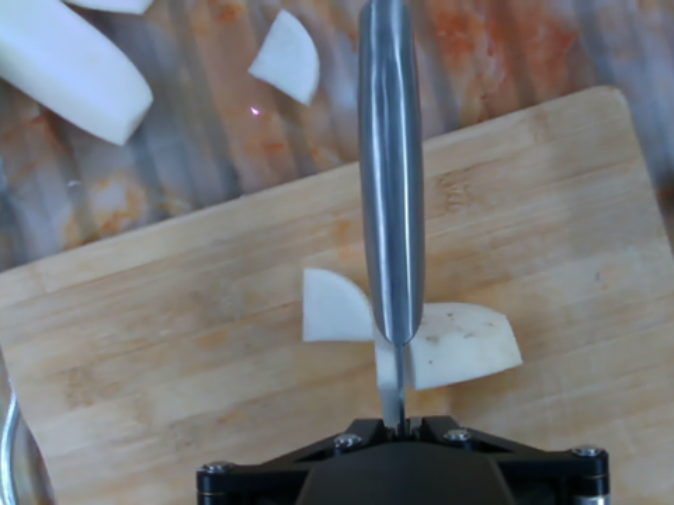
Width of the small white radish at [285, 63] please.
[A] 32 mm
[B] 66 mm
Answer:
[A]
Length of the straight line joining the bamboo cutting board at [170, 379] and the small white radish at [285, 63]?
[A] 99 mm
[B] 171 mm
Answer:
[B]
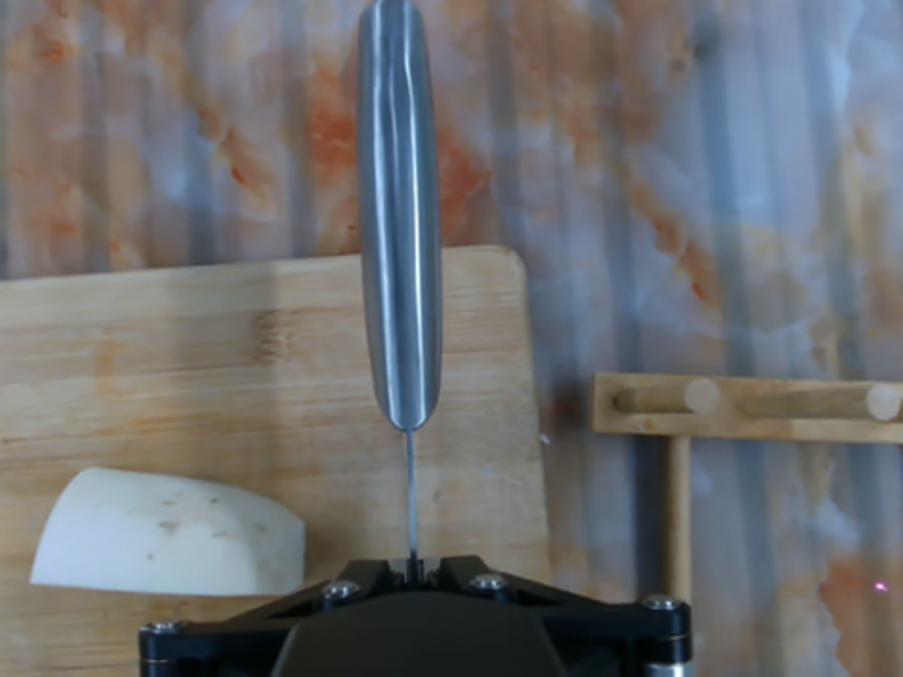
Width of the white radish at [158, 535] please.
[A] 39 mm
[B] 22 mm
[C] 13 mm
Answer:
[A]
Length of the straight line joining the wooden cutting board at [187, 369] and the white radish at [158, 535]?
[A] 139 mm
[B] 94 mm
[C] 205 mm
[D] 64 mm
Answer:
[D]
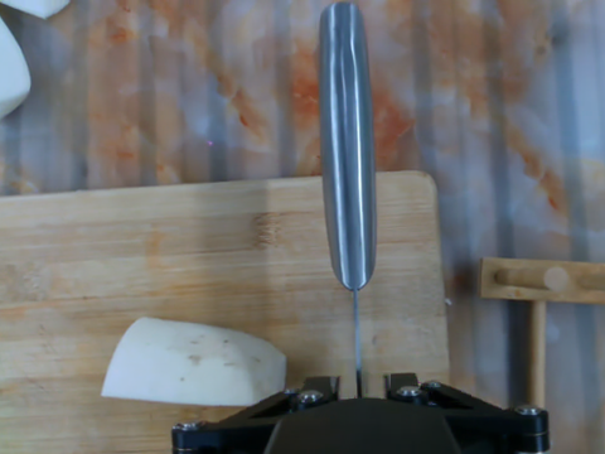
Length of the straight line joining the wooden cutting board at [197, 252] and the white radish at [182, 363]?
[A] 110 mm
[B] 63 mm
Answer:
[B]
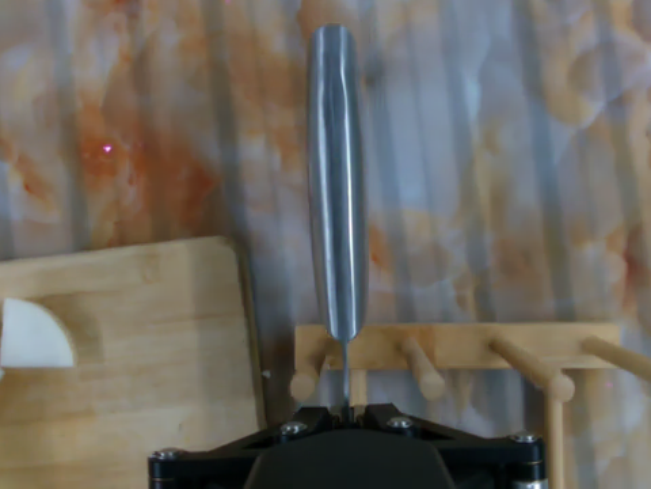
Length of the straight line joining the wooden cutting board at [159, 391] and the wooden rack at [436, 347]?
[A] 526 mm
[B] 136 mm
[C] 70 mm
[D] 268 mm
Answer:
[B]
